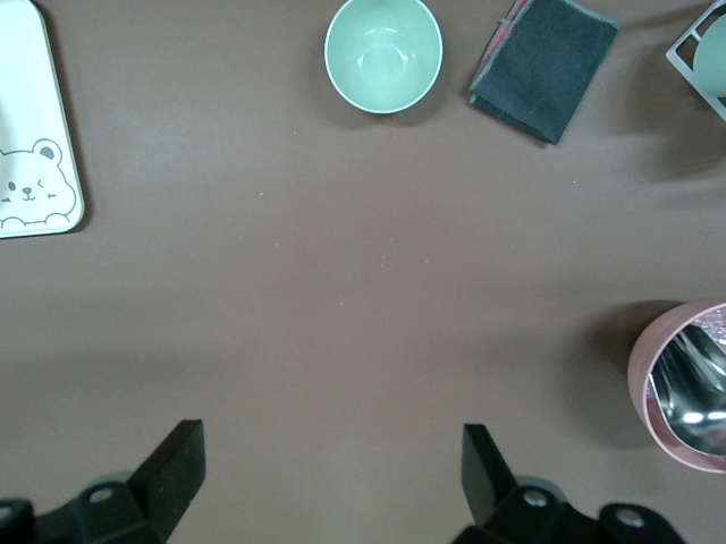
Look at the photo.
sideways move to the pink bowl near 661,331 (inches; count right as positive) = +13.1
the pink bowl near 661,331 depth value (inches) = 18.4
